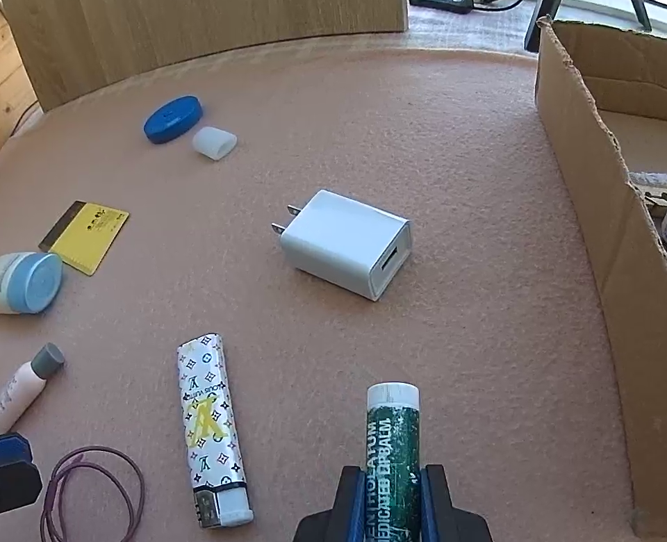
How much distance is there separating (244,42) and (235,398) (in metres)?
0.366

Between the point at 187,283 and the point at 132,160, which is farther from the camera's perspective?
the point at 132,160

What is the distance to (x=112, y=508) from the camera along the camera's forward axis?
0.504ft

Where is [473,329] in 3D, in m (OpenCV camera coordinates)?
(0.055, 0.022, 0.162)

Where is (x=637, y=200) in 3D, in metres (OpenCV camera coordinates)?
(0.090, -0.027, 0.107)

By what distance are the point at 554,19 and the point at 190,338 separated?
0.832ft

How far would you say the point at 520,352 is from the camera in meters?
0.152

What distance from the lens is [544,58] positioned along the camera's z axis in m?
0.194

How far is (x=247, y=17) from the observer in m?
0.370

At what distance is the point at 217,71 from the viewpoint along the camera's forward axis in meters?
0.363

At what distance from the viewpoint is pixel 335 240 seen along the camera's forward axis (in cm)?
17.5

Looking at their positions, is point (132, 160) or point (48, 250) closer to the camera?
point (48, 250)

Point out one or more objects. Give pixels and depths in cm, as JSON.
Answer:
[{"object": "lip balm stick", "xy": [391, 484], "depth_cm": 10.0}]

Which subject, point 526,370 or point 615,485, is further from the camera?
point 526,370

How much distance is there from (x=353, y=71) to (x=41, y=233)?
27.3cm

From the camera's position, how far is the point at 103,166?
0.321 metres

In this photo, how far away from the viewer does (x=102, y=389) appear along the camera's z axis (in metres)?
0.191

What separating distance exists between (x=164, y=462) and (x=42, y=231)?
249 millimetres
